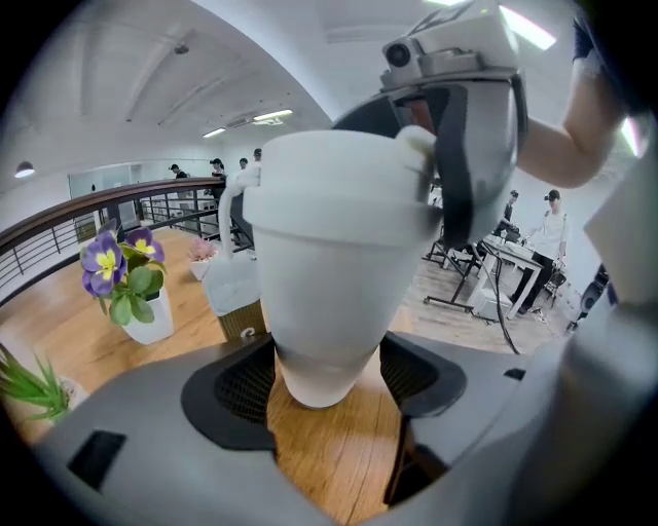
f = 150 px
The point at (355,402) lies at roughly 12.1cm from the camera.
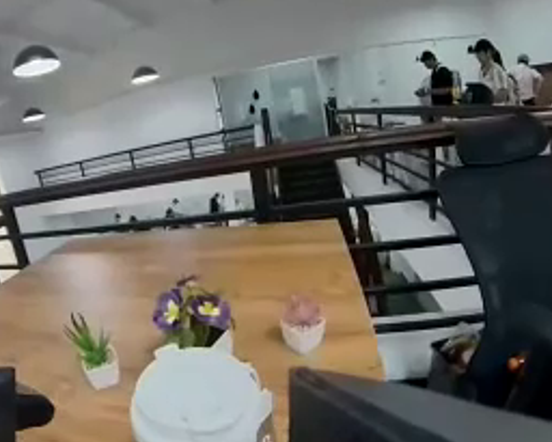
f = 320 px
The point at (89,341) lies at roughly 37.9cm from the camera.
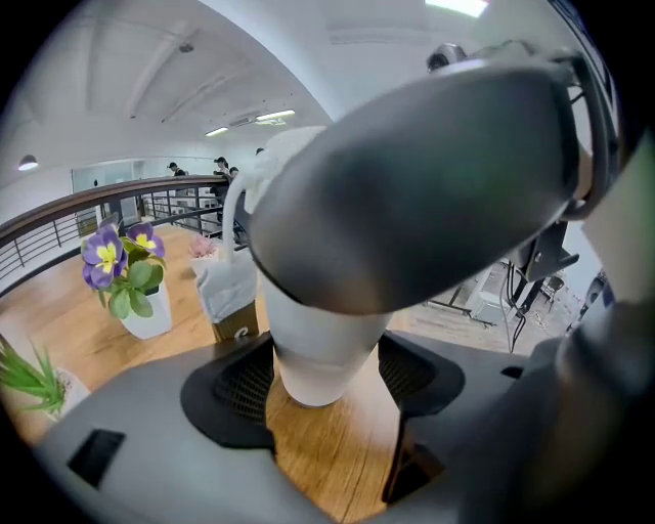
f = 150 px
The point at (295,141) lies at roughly 3.8cm from the camera.
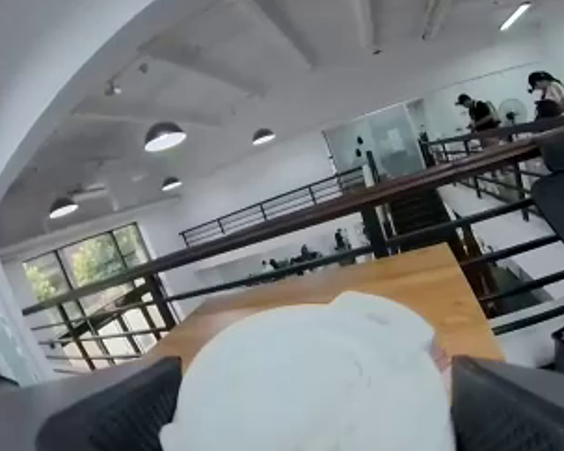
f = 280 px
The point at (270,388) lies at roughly 7.5cm from the camera.
